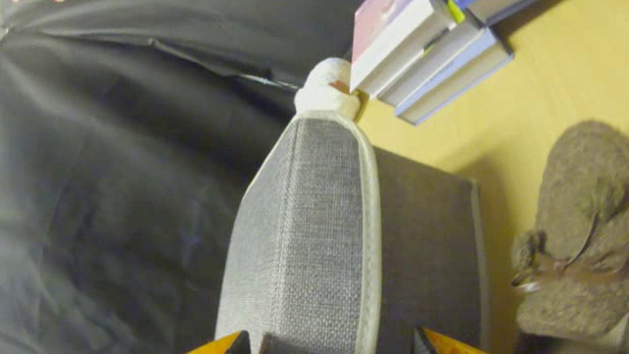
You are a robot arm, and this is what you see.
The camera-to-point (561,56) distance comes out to 210 mm.
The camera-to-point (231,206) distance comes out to 834 mm.
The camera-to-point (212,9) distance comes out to 766 mm.
